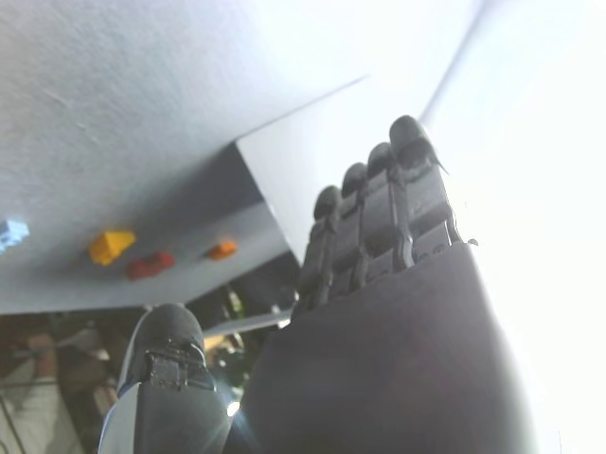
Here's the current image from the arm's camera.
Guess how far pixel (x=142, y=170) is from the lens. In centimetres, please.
25.1
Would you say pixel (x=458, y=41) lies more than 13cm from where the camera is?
Yes
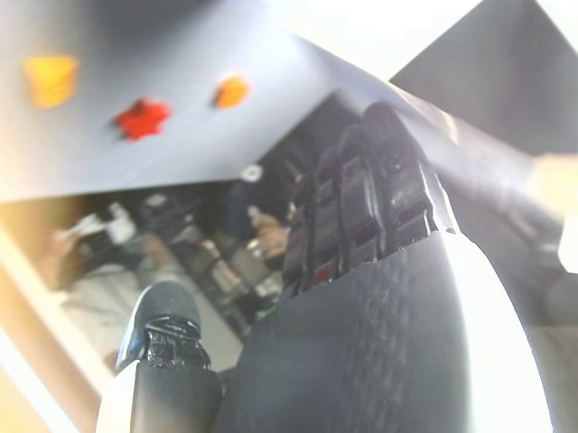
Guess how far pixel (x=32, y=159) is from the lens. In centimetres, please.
30.0
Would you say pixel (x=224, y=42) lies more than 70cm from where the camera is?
No
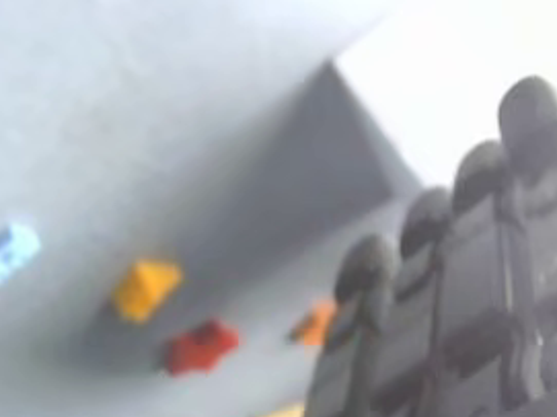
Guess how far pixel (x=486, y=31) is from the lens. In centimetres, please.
34.1
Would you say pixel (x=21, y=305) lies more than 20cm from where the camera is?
Yes
